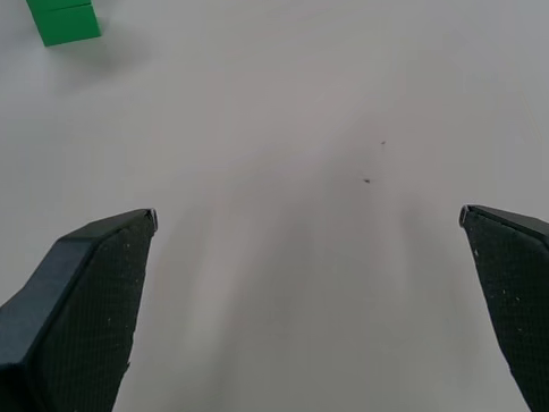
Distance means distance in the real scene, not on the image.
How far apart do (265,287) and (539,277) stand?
9.8 centimetres

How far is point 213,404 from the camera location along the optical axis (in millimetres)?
127

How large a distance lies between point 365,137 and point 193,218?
0.305ft

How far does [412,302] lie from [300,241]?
47 mm

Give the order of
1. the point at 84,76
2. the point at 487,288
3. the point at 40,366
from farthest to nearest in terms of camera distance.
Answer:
the point at 84,76
the point at 487,288
the point at 40,366

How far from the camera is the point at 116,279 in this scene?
81mm

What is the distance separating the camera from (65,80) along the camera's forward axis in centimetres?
24.4

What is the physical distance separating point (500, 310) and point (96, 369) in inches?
2.90

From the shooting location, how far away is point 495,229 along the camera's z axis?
88 millimetres

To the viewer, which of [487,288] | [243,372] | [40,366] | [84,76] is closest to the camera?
[40,366]

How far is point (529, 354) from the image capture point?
75mm

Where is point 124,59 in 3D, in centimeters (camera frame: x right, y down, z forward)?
(-8.6, -8.4, 25.7)

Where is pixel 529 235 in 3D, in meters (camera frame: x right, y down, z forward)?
(0.045, 0.005, 0.076)

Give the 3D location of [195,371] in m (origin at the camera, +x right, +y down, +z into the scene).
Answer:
(-0.023, 0.050, 0.135)

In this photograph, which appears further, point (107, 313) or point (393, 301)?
point (393, 301)

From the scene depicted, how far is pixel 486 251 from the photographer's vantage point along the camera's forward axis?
0.092 meters

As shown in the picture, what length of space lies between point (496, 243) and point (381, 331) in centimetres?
6.5

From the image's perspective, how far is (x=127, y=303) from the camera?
8.7 cm

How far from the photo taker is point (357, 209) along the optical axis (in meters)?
0.183

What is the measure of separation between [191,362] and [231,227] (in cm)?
5.5

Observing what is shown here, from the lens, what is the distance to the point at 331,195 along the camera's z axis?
18.8cm

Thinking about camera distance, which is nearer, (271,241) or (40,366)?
(40,366)
